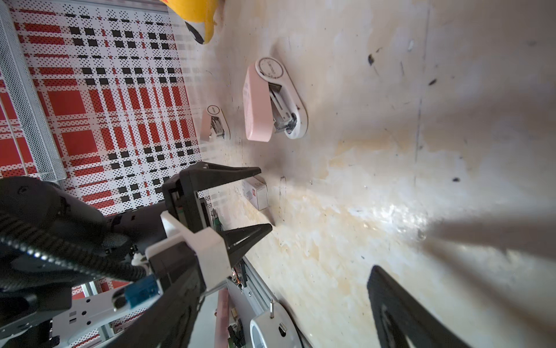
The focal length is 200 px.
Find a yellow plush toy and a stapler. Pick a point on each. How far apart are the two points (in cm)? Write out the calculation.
Yellow plush toy: pixel (199, 13), depth ≈ 22.1 cm
Stapler: pixel (273, 105), depth ≈ 15.4 cm
Gap across the image ≈ 14.7 cm
Depth gap = 22.1 - 15.4 = 6.7 cm
Distance = √(gap across the image² + depth gap²) = √(14.7² + 6.7²) = 16.2 cm
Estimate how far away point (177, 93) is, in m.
0.748
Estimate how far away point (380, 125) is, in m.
0.102
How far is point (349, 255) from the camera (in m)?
0.144
